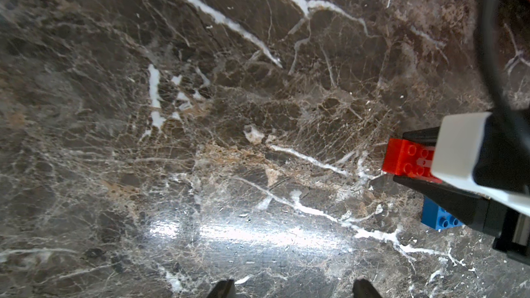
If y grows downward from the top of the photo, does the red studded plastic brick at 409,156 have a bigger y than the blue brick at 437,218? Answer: no
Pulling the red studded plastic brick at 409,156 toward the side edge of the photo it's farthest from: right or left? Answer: left
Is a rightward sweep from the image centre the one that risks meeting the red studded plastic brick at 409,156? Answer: yes
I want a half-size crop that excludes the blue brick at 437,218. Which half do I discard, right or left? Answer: right
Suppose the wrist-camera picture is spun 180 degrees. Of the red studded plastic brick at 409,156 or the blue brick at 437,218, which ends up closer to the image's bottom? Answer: the red studded plastic brick
